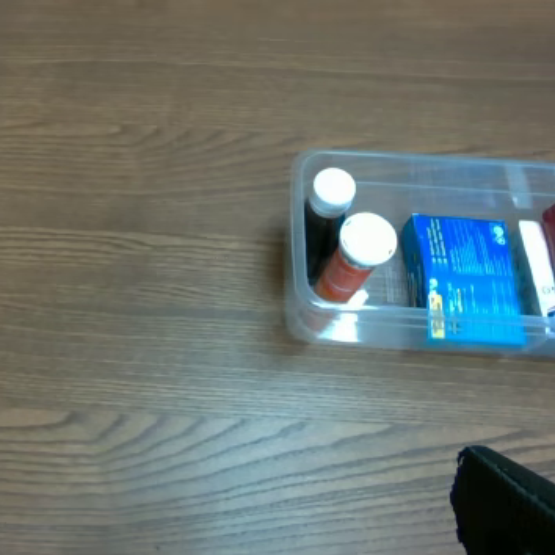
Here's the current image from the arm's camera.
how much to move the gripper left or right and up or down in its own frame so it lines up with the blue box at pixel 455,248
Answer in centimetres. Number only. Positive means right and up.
(20.5, -8.8)

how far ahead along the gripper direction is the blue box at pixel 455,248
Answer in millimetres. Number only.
325

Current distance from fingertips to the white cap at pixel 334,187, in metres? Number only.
0.285

